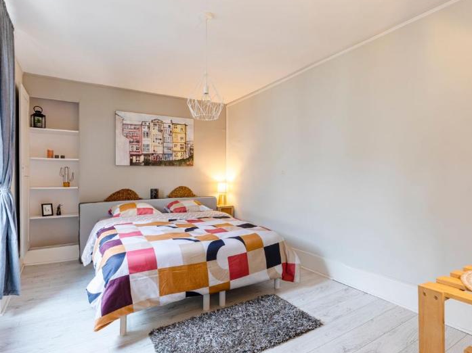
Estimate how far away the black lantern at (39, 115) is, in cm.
352.9
